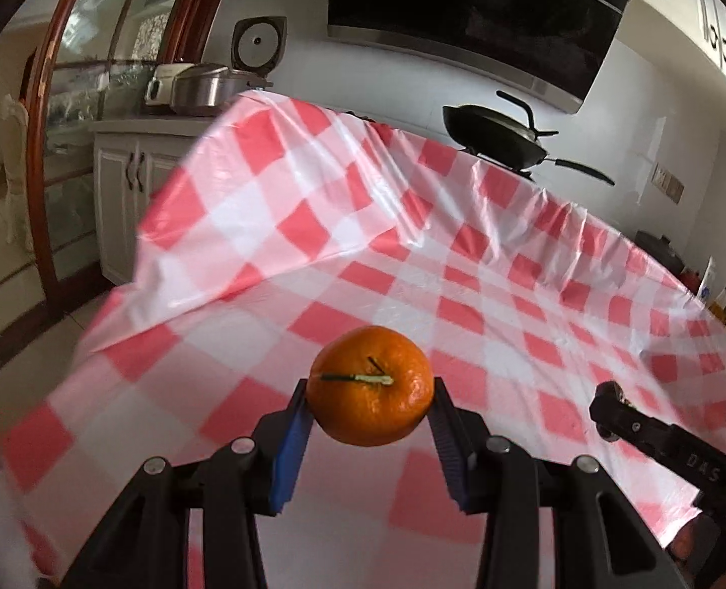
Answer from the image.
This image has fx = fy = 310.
Q1. Length of the straight line joining the spot at (519,173) and the spot at (365,429)? I need it in millimetres.
A1. about 798 mm

Q2. the spot at (519,173) or the spot at (262,347) nearer to camera
A2. the spot at (262,347)

Q3. distance from camera to the spot at (365,429)? I need it in millimetres.
A3. about 92 mm

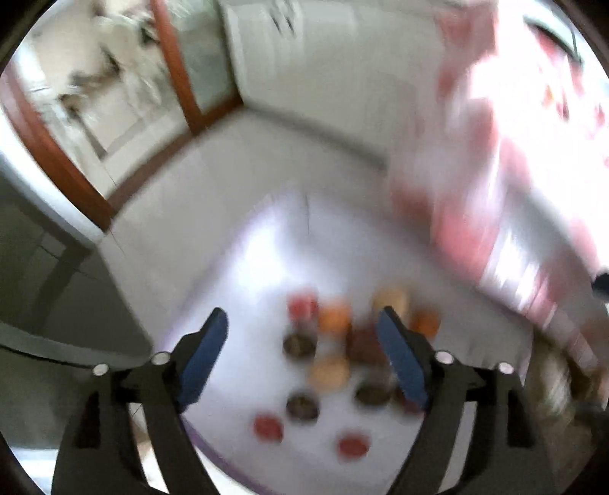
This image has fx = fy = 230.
Q4. Length of the straight line joining the spot at (189,347) and the spot at (319,268)? I need it in millimetres.
A4. about 245 mm

Q5. the spot at (201,175) or the spot at (303,305) nearer to camera
A5. the spot at (303,305)

Q6. distance from camera to the spot at (333,133)? I need it in millimetres.
A6. about 972 mm

